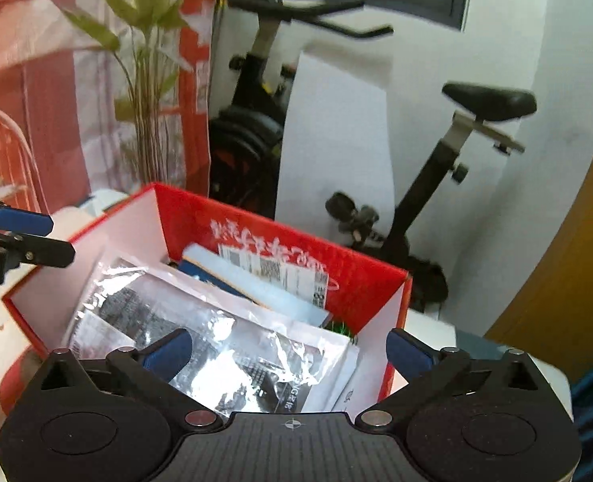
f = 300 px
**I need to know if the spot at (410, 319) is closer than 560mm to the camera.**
Yes

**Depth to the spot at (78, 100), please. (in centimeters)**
41.1cm

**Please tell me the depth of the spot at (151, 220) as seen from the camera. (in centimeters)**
33.7cm

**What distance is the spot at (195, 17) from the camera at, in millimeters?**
557mm

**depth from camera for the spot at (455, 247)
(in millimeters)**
1065mm

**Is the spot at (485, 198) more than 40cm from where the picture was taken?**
Yes

